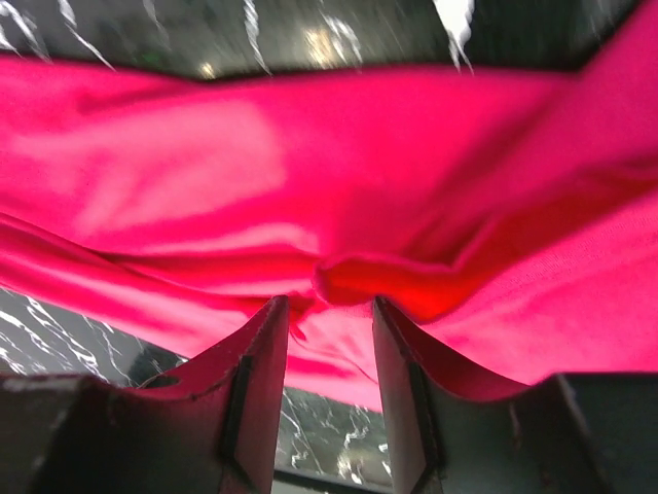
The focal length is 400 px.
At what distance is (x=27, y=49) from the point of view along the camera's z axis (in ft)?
0.572

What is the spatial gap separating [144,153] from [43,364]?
13.94 inches

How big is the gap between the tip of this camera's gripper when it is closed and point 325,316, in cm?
5.1

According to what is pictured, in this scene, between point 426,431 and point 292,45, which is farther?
point 292,45

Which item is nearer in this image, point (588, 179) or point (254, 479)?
point (254, 479)

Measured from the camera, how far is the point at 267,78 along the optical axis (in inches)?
5.89

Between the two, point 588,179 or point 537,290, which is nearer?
point 588,179

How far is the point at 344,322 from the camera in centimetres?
19.7

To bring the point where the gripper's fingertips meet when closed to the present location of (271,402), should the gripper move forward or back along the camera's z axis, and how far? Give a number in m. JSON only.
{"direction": "back", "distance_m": 0.042}

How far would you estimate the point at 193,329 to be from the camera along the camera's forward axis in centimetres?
25.2

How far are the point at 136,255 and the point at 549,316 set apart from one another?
211 mm

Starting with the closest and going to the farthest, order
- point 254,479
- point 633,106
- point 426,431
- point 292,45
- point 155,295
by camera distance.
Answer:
point 426,431, point 254,479, point 633,106, point 292,45, point 155,295

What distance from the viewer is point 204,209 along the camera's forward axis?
194mm

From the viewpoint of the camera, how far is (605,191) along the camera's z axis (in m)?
0.126

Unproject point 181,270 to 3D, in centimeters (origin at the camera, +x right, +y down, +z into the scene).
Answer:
(-8.3, 1.0, 22.1)

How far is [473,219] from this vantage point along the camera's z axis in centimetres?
15.1

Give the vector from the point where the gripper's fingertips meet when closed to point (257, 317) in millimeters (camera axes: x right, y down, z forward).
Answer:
(-21, 0, -28)

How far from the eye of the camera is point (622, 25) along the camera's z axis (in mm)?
110

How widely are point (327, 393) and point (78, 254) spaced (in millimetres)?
173

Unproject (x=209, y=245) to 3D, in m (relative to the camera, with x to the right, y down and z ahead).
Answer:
(-0.063, -0.003, 0.204)

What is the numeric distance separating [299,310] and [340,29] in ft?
0.429

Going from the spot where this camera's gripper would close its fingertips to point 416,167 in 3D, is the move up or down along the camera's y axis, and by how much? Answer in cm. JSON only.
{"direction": "up", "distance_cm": 5.0}

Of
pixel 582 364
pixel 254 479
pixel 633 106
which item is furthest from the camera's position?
pixel 582 364

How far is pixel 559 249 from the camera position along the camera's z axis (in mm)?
135

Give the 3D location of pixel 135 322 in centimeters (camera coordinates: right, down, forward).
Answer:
(-12.8, 4.6, 25.9)

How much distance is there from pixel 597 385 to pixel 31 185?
0.859 feet

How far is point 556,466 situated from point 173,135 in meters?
0.175
